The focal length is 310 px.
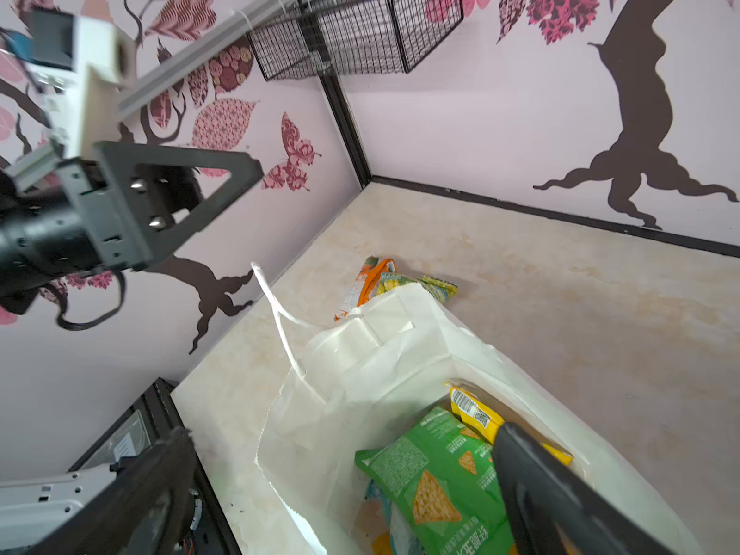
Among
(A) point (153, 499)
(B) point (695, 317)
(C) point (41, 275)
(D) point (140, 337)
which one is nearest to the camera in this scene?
(A) point (153, 499)

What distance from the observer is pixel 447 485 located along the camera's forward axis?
308mm

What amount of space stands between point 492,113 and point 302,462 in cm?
60.8

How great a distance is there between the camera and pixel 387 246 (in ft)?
2.319

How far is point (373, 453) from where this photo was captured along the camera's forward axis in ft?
1.159

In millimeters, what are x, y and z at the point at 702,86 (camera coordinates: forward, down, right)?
(415, -222, 410)

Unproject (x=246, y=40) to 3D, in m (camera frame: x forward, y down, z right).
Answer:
(0.595, -0.455, -0.253)

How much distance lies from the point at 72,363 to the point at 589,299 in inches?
35.88

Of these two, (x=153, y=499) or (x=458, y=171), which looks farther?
(x=458, y=171)

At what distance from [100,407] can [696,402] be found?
97.1 centimetres

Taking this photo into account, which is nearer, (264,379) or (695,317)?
(695,317)

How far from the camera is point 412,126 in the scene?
717 millimetres

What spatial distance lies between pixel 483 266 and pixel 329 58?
0.528 metres

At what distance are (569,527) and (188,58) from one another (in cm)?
71.3

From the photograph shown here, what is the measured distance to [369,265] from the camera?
62.1cm

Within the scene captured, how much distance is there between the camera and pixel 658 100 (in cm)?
44.7

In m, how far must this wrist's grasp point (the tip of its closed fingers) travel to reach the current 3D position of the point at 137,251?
0.158

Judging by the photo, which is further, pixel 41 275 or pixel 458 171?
pixel 458 171

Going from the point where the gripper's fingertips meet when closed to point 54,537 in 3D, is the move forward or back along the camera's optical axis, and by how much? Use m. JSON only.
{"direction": "back", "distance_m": 0.041}

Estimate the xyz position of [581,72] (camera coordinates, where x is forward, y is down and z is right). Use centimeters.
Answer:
(47.1, -28.1, 30.7)

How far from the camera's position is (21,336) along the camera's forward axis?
491mm

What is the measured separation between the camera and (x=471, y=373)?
0.359m

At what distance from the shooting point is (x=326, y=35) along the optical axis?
63.6 centimetres

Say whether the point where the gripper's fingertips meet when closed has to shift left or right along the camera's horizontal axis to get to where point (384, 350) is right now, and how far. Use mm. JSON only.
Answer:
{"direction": "right", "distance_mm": 22}

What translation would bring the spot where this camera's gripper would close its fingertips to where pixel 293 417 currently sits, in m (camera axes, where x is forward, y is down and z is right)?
(0.164, 0.063, -0.055)

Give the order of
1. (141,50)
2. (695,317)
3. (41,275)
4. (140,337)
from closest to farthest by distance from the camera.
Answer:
(41,275), (695,317), (141,50), (140,337)

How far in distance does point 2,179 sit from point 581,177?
2.407 ft
